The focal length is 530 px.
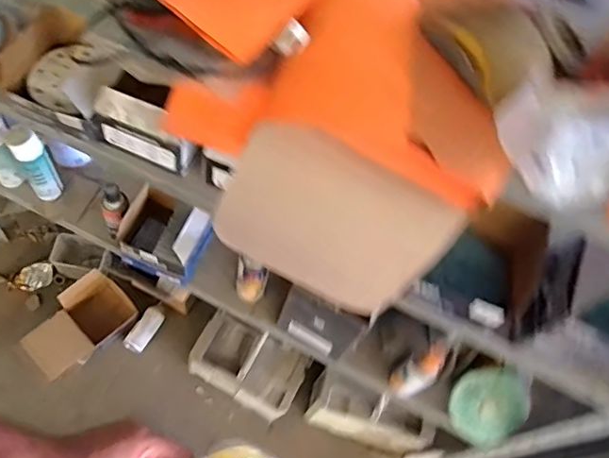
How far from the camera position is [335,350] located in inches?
42.75

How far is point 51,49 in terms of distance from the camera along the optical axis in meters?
0.895

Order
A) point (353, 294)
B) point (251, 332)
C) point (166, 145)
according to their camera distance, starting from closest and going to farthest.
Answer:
point (353, 294)
point (166, 145)
point (251, 332)

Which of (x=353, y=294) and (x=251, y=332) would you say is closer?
(x=353, y=294)

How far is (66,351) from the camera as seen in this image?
4.527 feet

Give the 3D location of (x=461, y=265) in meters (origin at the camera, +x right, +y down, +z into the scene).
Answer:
(0.229, 0.057, 0.821)

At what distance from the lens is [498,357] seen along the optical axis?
1.072 m

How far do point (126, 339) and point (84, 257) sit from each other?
31.7 cm

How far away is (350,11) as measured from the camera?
0.573 m

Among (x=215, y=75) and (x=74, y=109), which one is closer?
(x=215, y=75)

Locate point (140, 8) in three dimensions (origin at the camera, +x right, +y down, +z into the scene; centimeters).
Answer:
(-17.9, -23.9, 57.8)

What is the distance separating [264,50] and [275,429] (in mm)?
1129

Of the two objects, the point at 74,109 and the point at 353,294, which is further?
the point at 74,109

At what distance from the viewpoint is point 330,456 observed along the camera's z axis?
138.0 cm

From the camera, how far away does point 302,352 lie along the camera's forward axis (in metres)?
1.340

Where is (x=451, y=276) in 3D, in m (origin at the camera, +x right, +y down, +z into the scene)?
(0.213, 0.072, 0.816)

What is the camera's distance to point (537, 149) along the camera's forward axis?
0.509m

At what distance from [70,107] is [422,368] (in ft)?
2.607

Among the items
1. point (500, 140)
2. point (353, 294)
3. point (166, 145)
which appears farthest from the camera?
point (166, 145)

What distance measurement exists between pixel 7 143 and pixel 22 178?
140 millimetres

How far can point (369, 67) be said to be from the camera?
549mm

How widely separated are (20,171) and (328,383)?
902mm

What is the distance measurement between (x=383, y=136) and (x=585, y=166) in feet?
0.636
